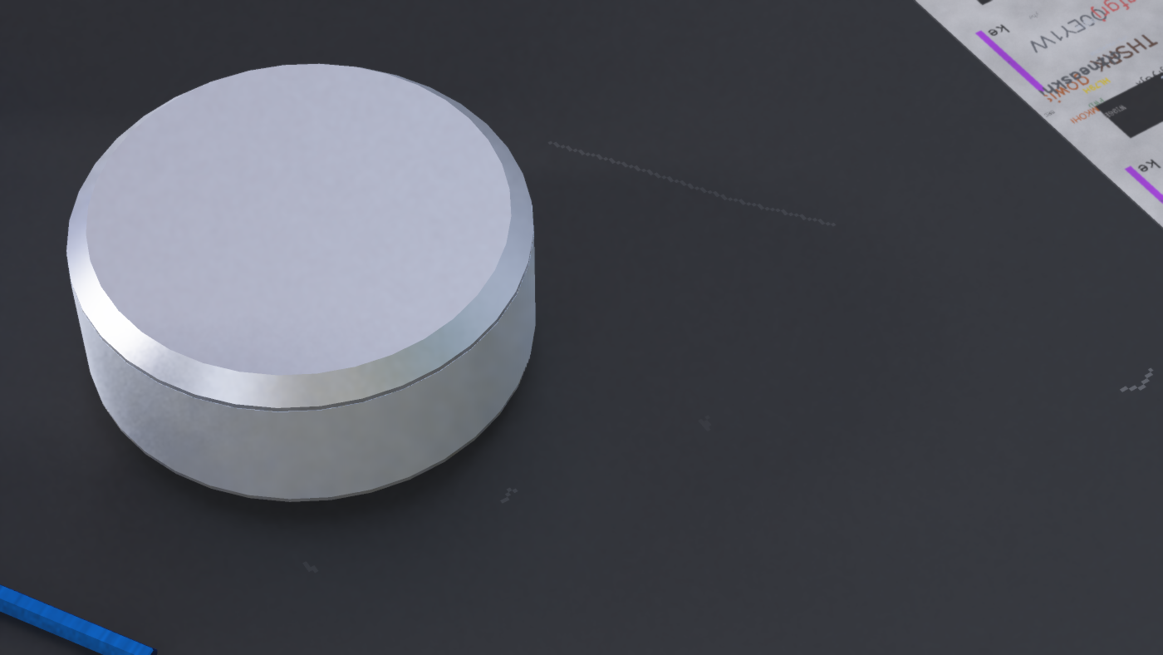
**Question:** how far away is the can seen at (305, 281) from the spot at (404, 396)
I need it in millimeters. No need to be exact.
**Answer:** 28 mm

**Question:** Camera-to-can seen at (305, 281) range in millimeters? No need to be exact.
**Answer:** 468 mm

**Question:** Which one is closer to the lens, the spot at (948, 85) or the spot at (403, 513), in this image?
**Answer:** the spot at (403, 513)

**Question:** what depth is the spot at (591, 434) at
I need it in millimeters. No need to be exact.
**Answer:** 491 mm

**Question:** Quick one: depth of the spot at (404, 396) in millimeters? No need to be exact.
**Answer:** 461 mm

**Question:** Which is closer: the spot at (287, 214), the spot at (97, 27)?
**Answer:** the spot at (287, 214)

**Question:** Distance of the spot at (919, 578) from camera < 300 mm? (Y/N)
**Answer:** N

